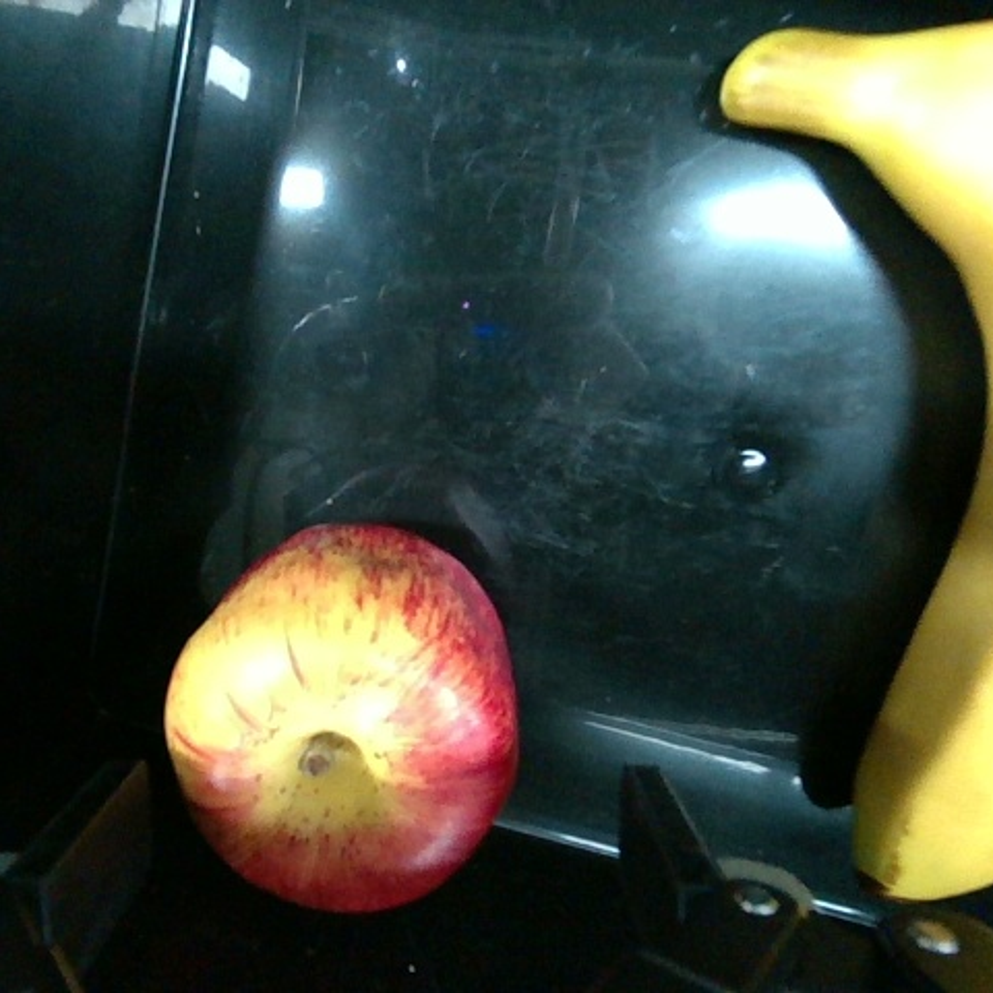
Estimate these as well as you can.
lateral correction for the banana:
106 millimetres right.
the apple distance (gripper tips):
31 millimetres.
in-hand camera vertical offset from the tool axis to the banana:
134 millimetres up.
